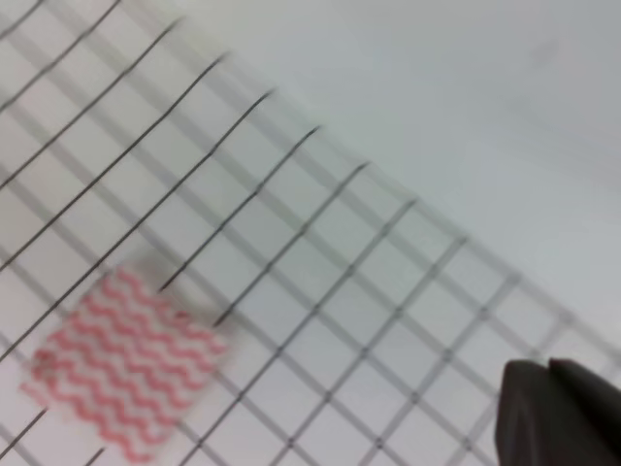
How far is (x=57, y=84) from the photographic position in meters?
0.477

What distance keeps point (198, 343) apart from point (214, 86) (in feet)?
0.685

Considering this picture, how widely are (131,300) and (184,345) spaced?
2.03 inches

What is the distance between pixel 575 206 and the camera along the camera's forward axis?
0.439 metres

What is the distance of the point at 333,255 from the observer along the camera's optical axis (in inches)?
17.89

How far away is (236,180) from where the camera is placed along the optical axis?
1.527 ft

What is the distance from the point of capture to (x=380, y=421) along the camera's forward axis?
42.2 cm

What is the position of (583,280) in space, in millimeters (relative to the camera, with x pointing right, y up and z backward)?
(213, -22, -447)

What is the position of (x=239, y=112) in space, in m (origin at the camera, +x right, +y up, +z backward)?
(-0.049, 0.112, -0.481)

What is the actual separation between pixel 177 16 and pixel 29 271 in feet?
0.794

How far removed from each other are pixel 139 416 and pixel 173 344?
5.3 centimetres

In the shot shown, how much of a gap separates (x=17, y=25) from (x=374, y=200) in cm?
32.7

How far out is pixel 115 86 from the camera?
1.582 ft

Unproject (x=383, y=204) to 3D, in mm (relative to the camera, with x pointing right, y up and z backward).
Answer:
(66, 36, -467)

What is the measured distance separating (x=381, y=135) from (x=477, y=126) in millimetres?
73

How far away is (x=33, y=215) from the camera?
443 millimetres

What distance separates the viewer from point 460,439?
16.67 inches

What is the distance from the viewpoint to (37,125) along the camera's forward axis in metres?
0.463
